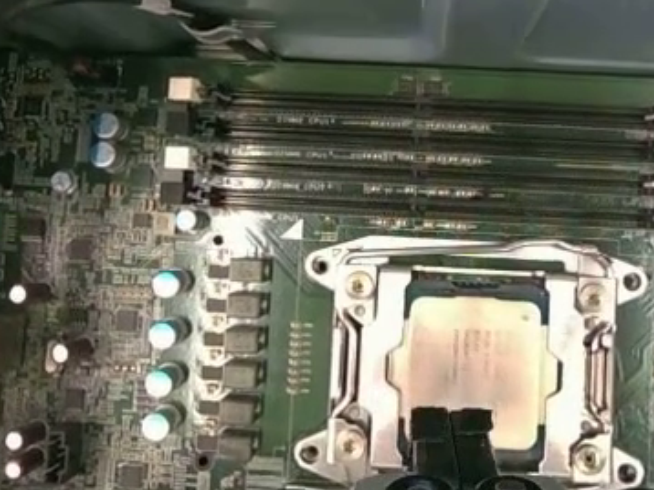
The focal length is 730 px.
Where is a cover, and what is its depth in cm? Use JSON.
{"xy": [466, 266], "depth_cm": 21.7}
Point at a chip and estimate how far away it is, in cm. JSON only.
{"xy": [466, 355], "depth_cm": 21.0}
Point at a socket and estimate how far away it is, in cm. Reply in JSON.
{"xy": [600, 362], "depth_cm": 21.1}
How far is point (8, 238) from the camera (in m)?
0.224
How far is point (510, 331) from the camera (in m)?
0.210
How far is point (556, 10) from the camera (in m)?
0.171
